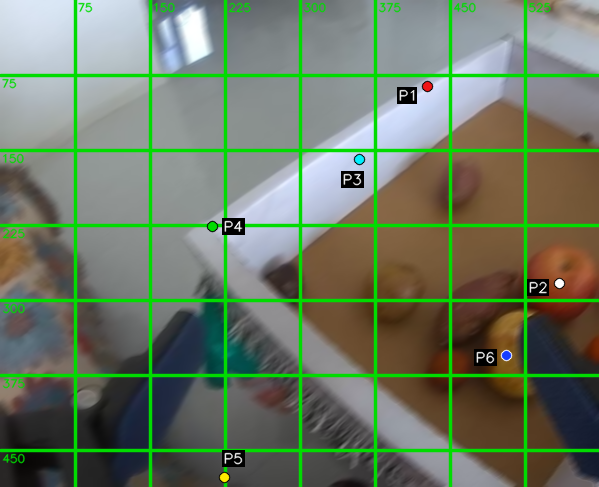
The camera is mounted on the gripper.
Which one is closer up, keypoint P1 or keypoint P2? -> It's keypoint P2.
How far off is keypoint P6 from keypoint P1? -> That's roughly 10.5 inches.
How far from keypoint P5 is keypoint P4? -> I'd say 27.7 inches.
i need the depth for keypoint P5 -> It's 29.2 inches away.
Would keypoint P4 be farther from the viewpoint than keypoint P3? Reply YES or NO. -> NO
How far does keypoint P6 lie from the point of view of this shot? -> Close to 9.2 inches.
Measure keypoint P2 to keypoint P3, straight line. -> About 8.1 inches, straight-line.
